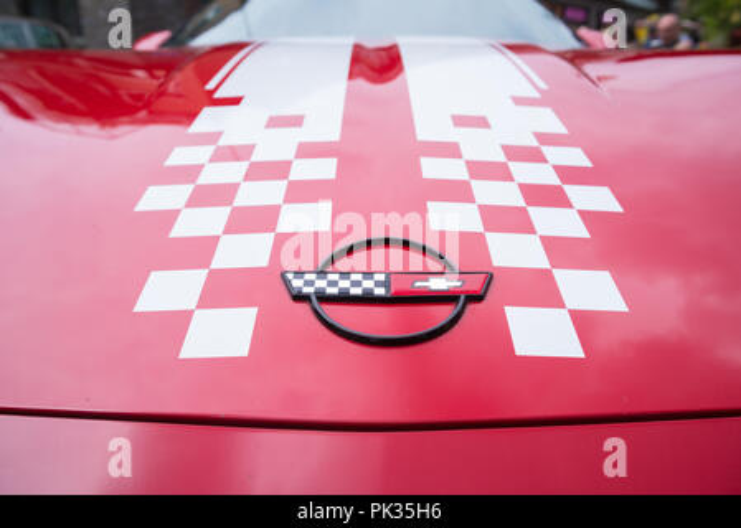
Input: The checkered flag decal or pixel <304, 172>: which one is nearer the camera? Return JSON.
Output: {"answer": "checkered flag decal"}
Input: Please tell me the depth of the black circular badge surround as seen from the camera. (in cm) Return JSON.
Output: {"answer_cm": 46.1}
Input: How long would a straight line from the corvette emblem at pixel <387, 291> to the checkered flag decal at pixel <337, 284> be? (in cm) Return JSON.
Output: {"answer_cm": 3.3}
Input: does the corvette emblem sit further than 100 cm away from the lens
Return JSON.
Output: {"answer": false}
